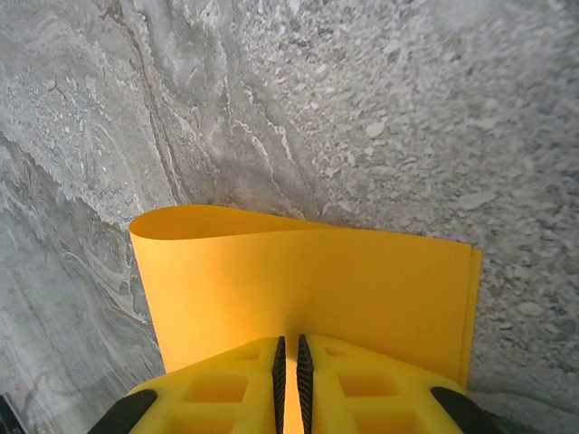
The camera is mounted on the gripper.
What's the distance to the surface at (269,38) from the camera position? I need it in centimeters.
8.2
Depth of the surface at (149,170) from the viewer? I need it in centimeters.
12.6
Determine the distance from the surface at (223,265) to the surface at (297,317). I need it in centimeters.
2.5
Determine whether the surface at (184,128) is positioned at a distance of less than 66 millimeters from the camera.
no
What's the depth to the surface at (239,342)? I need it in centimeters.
10.3
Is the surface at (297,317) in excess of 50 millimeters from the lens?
yes
